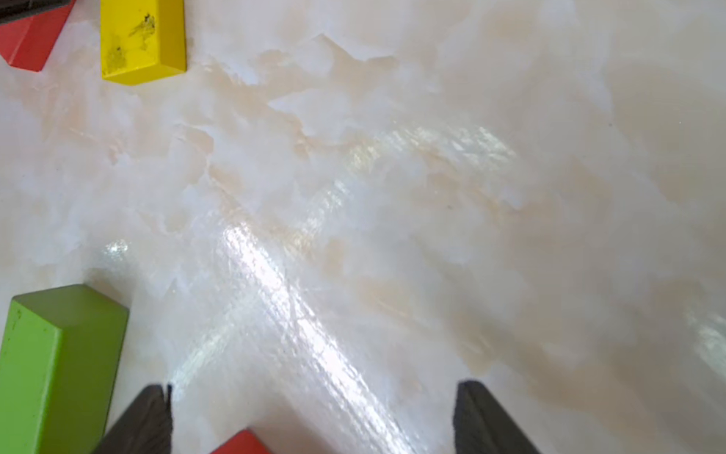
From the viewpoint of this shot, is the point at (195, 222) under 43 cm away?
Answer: Yes.
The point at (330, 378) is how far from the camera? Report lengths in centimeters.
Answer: Approximately 16.1 cm.
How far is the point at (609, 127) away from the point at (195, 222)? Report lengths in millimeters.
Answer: Approximately 133 mm.
